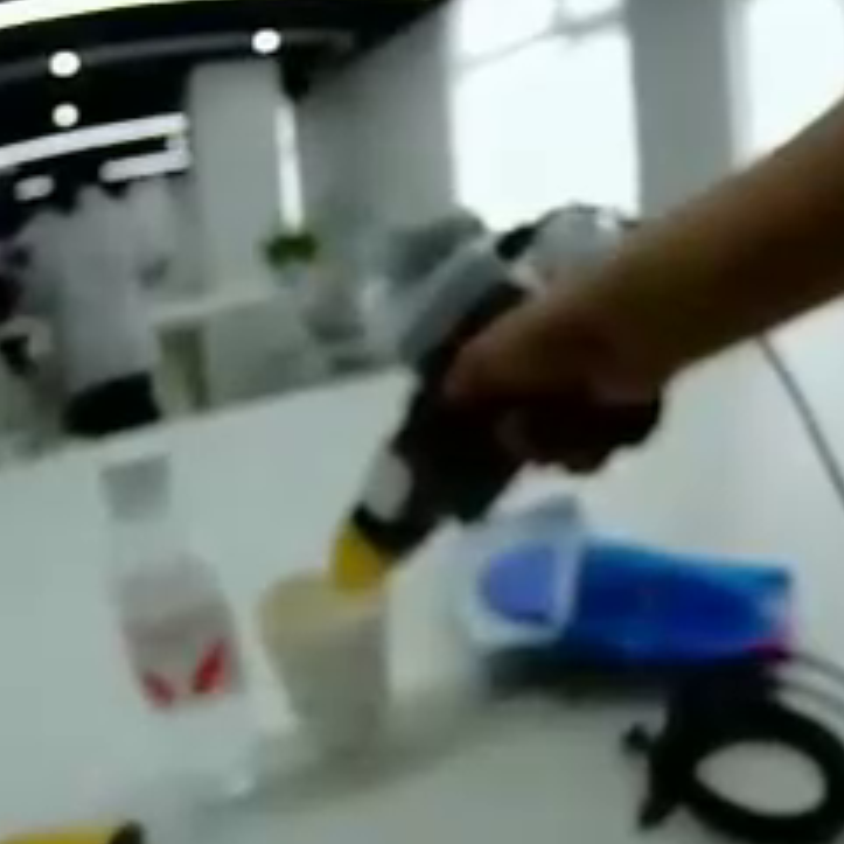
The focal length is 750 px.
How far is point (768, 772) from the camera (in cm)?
33.6
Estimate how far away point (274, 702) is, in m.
0.418
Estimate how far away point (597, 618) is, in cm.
41.9
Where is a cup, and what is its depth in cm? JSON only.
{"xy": [323, 635], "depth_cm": 33.7}
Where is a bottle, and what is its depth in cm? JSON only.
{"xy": [176, 611], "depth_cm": 29.9}
